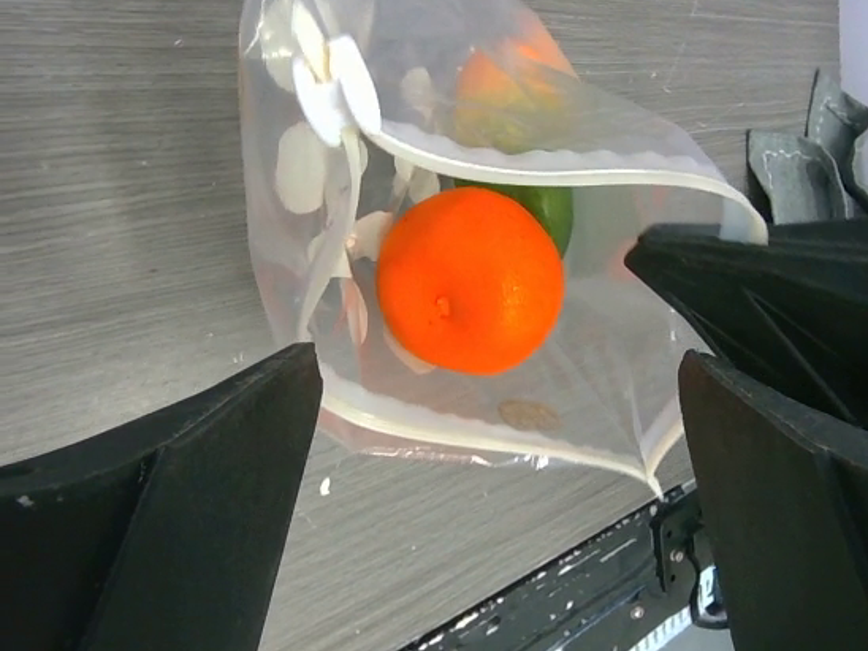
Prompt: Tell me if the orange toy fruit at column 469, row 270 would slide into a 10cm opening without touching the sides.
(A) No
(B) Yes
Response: B

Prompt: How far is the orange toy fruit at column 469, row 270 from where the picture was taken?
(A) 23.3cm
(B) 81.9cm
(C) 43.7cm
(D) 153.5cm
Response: A

